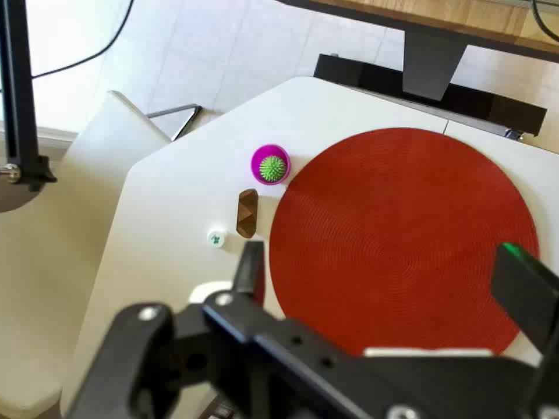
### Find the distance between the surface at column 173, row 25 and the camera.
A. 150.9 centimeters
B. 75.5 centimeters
A.

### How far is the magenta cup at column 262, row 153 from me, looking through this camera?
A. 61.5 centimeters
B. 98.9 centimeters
A.

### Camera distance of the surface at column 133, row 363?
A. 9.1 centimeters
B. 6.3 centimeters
A.

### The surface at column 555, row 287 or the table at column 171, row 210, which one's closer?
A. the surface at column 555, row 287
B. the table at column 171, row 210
A.

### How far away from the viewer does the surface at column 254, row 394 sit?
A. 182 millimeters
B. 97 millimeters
B.

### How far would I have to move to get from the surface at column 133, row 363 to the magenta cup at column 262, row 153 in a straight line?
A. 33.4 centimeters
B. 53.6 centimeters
B.

